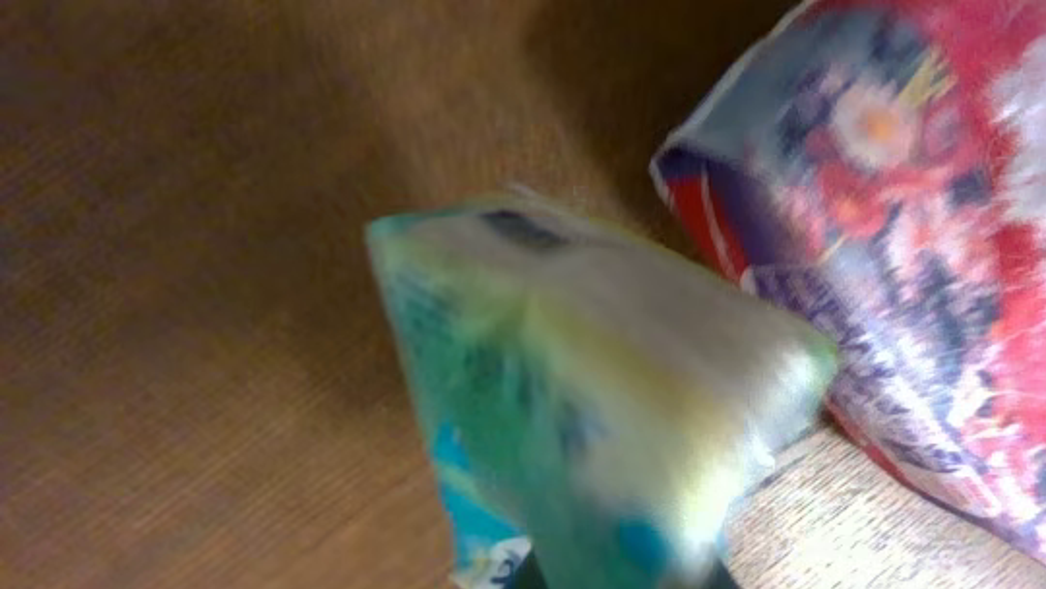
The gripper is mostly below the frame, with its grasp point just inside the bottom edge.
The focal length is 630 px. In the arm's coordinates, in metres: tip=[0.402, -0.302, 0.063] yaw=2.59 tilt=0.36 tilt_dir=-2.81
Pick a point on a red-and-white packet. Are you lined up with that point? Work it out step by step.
Red-and-white packet: at (971, 252)
Spot straight below the gripper: (553, 445)
Offset right in the image ≈ 0.068 m
Offset up in the image ≈ 0.049 m
Image right, in the arm's axes = (cos(yaw), sin(yaw)) = (cos(2.59), sin(2.59)) = (-0.852, 0.524)
Image up, in the arm's axes = (-sin(yaw), cos(yaw)) = (-0.524, -0.852)
Move = offset right × image right + offset up × image up = 0.068 × (-0.852, 0.524) + 0.049 × (-0.524, -0.852) = (-0.084, -0.006) m
New position = tip + move = (0.402, -0.302) + (-0.084, -0.006) = (0.318, -0.308) m
Distance to move = √((-0.084)² + (-0.006)²) = 0.084 m
Lined up (within 0.02 m)? 0.084 ≥ 0.02, so no
